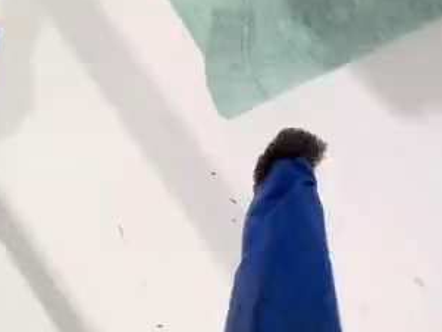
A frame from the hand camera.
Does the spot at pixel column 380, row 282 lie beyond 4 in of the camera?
Yes.
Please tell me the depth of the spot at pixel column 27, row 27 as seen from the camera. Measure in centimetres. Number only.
33
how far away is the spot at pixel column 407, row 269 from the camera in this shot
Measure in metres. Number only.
0.25
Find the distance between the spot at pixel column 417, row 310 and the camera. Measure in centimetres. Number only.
25
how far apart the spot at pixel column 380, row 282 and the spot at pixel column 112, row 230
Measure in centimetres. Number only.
14
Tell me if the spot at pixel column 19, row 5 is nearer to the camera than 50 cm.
Yes.
